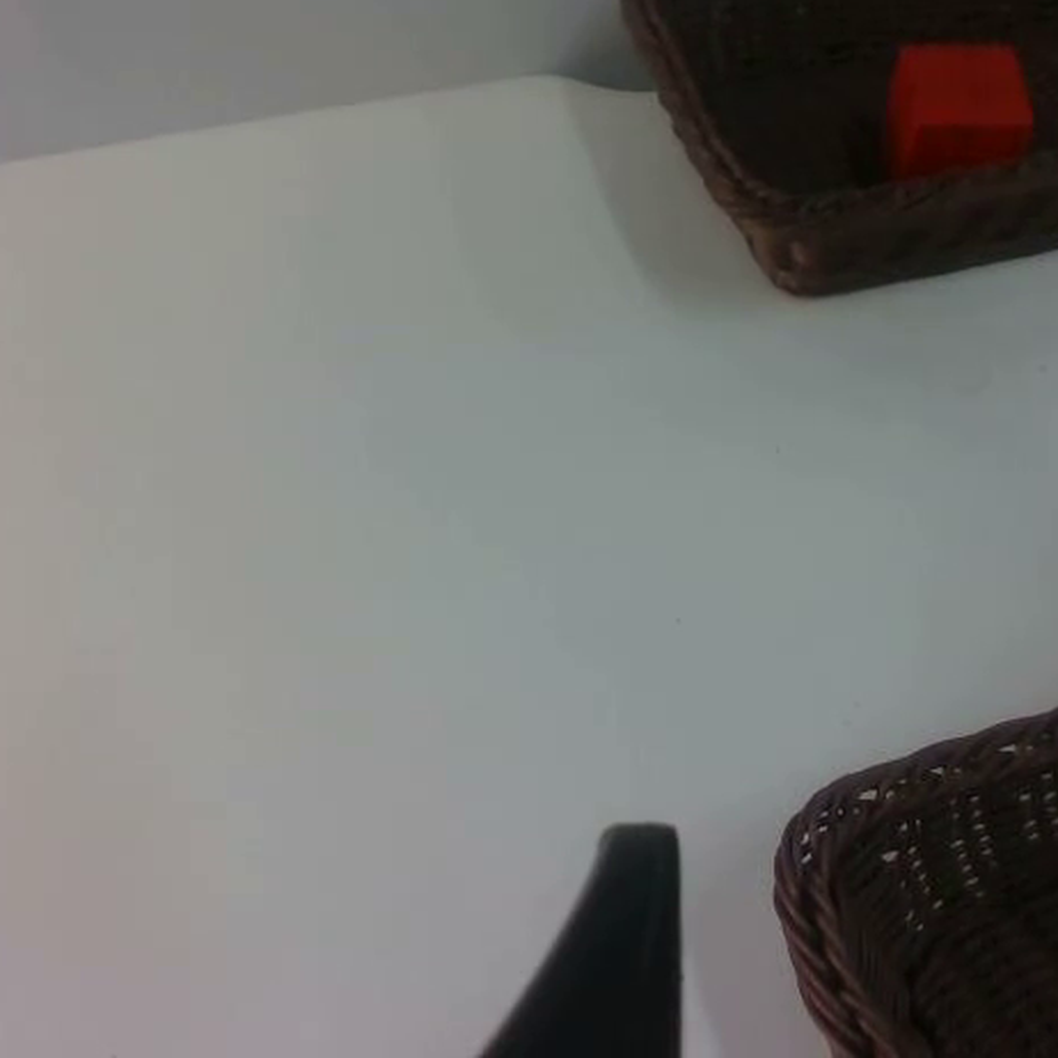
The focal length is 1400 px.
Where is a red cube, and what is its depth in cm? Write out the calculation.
Location: (956, 108)
Edges: (886, 112), (1028, 105)
Size in the image = sqrt((1028 - 886)**2 + (112 - 105)**2) = 142 px
Real size ~ 5.8 cm
Depth = focal length * real size / size in the image = 1400 * 5.8 / 142 = 57.2 cm
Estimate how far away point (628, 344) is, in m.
0.594
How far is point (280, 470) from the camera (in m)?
0.551
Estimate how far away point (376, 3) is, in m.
0.648
